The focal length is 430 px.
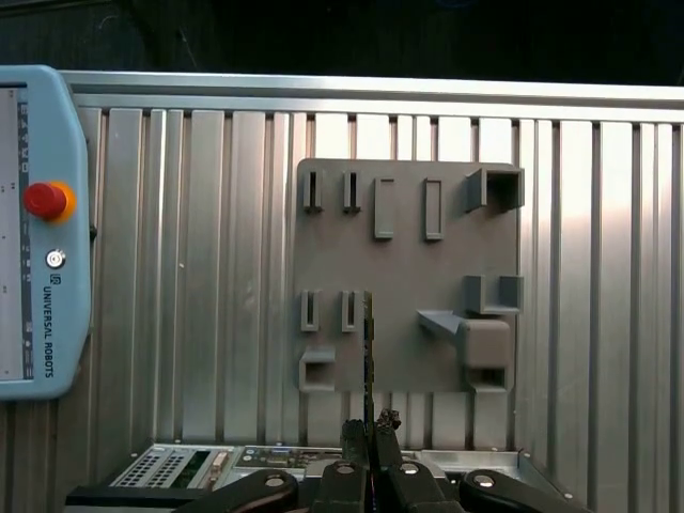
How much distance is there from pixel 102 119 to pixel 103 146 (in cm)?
2.7

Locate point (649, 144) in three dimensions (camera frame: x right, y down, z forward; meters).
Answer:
(0.302, -0.115, 0.409)

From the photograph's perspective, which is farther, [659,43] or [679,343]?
[659,43]

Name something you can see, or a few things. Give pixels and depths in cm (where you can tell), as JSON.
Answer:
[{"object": "teach pendant", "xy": [31, 235], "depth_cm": 36.3}, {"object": "ram", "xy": [367, 342]}]

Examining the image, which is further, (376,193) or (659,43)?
(659,43)

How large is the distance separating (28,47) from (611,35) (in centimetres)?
169.5

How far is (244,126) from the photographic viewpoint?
1.323 ft

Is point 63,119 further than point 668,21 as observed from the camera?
No

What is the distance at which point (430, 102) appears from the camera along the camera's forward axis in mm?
407

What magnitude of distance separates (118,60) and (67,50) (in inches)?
5.83

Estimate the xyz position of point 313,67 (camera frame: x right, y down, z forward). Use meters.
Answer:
(-0.077, -0.558, 1.211)

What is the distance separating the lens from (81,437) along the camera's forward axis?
1.295 feet

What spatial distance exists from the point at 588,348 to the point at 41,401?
522 millimetres

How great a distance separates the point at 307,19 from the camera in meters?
1.217

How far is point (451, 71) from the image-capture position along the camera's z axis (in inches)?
47.75

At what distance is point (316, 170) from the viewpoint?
37.4 cm

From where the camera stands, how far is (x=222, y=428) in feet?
1.307

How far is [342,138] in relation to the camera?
404mm
